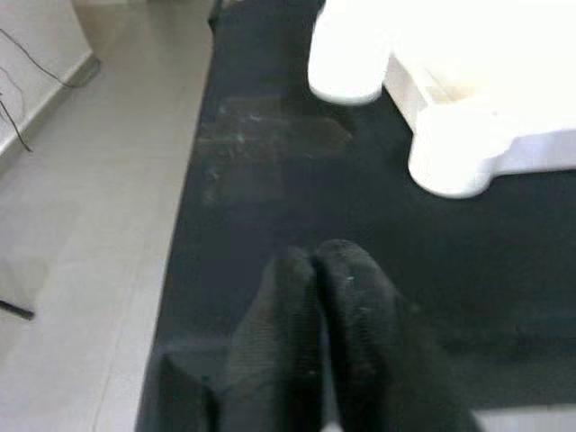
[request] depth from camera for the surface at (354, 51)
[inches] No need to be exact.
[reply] 8 inches
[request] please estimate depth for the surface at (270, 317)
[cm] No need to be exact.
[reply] 7 centimetres
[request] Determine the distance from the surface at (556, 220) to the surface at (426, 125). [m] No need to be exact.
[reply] 0.11 metres
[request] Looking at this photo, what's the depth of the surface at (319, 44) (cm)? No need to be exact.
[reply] 22 centimetres
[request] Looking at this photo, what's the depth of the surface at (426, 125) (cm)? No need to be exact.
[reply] 24 centimetres
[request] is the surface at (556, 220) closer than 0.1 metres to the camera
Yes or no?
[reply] no
